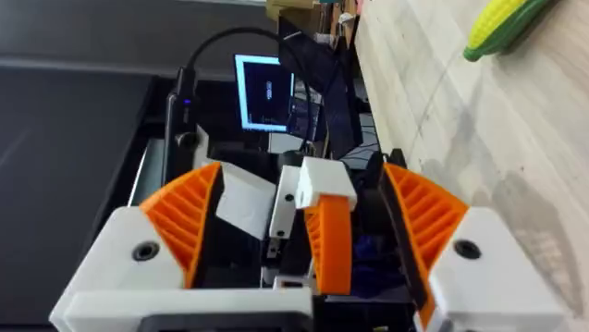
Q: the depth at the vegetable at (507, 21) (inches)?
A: I'd say 9.8 inches.
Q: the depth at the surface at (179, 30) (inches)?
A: I'd say 128.8 inches.
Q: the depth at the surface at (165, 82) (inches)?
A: I'd say 147.6 inches.
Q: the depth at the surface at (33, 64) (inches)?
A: I'd say 137.7 inches.
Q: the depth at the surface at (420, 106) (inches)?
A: I'd say 17.8 inches.
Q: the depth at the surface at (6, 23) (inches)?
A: I'd say 126.0 inches.
